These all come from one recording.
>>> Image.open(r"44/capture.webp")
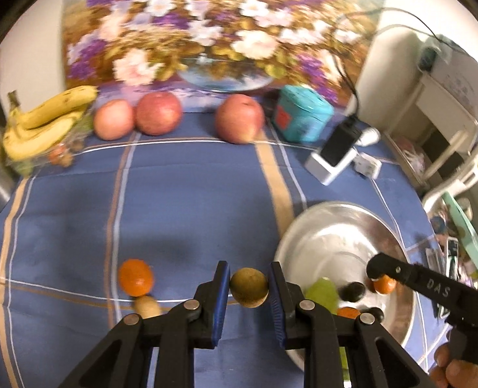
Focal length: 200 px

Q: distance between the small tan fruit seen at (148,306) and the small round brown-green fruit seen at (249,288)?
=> Looks like 10.5 cm.
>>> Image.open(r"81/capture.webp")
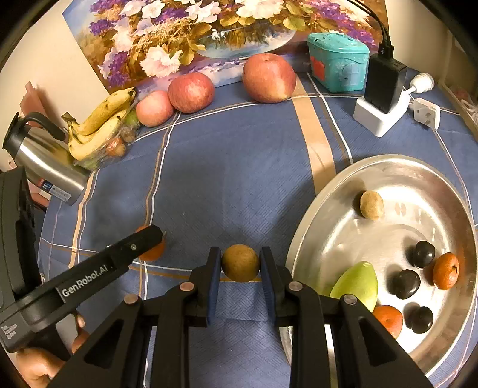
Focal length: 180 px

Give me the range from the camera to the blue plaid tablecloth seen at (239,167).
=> It's 19.8 cm away.
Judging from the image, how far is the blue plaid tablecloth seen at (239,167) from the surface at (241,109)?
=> It comes to 10.6 cm.
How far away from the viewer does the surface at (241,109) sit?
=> Maybe 23.9 cm.
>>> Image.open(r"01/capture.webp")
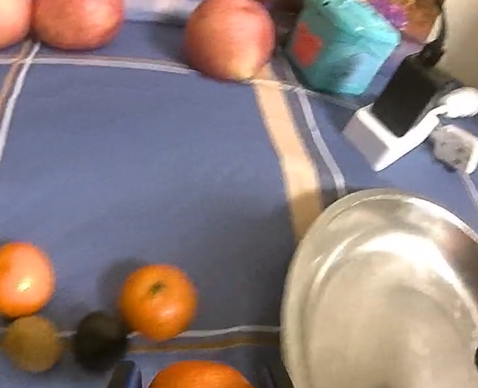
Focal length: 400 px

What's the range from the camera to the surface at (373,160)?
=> It's about 33.5 cm away.
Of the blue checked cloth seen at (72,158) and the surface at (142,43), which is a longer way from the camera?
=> The surface at (142,43).
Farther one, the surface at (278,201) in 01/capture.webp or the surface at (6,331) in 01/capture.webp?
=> The surface at (278,201) in 01/capture.webp.
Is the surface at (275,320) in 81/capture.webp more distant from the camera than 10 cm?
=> no
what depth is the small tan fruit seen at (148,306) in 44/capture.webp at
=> About 14.4 cm from the camera.
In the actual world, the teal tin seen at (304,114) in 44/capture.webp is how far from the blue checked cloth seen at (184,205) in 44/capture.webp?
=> It comes to 22.8 cm.
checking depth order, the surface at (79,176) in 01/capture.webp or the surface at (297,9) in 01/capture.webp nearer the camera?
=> That's the surface at (79,176) in 01/capture.webp.
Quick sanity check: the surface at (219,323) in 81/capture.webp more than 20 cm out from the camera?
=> no
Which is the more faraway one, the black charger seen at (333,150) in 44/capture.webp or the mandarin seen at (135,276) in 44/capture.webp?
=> It's the black charger.
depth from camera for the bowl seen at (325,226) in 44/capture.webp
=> I'd estimate 23.9 cm.
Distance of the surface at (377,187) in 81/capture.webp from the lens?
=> It's 13.6 cm away.
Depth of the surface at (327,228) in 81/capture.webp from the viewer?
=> I'd estimate 13.9 cm.
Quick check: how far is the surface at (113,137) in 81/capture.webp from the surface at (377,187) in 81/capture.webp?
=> My estimate is 38.1 cm.
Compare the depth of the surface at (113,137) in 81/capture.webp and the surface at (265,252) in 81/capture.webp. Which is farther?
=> The surface at (113,137) in 81/capture.webp is further.
